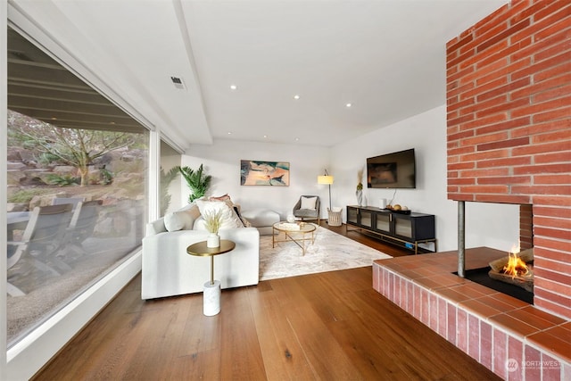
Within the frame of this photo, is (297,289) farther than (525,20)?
Yes

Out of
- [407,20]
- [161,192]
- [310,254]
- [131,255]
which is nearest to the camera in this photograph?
[407,20]

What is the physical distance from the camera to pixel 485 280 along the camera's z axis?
1657 mm

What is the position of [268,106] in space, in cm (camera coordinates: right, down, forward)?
(-28, -136, 330)

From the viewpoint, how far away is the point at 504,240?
243 centimetres

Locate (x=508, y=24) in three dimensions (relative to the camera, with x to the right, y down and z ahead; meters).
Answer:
(1.56, -1.16, 1.42)

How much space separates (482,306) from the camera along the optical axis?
1297mm

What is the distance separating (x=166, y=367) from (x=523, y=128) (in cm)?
267

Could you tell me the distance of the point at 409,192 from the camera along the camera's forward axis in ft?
12.3

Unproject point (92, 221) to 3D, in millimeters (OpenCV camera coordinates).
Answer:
(-1763, 285, 1854)

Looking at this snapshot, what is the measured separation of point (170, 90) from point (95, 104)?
2.41ft

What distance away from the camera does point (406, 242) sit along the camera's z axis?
3.27 meters

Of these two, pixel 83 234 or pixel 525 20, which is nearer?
pixel 525 20

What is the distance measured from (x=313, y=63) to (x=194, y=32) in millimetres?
1136

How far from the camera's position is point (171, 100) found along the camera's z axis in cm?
266

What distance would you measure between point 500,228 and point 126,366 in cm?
382

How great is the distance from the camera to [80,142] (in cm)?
170

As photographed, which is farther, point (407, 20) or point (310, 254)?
point (310, 254)

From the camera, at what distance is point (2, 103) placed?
98 centimetres

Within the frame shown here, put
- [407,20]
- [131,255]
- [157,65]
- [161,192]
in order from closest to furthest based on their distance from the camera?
1. [407,20]
2. [157,65]
3. [131,255]
4. [161,192]

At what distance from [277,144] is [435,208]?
4.22 meters

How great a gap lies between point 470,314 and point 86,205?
3004 mm

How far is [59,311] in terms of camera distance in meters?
1.42
